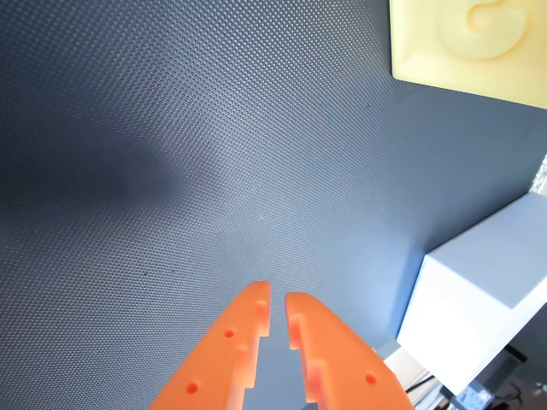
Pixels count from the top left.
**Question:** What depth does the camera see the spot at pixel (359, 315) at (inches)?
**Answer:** 14.2 inches

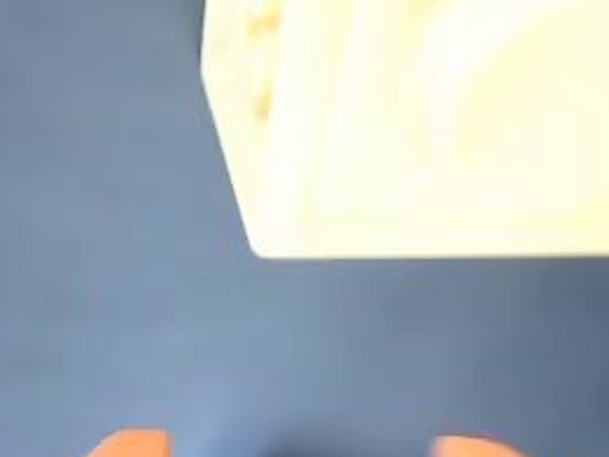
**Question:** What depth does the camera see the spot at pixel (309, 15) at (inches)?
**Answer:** 3.8 inches

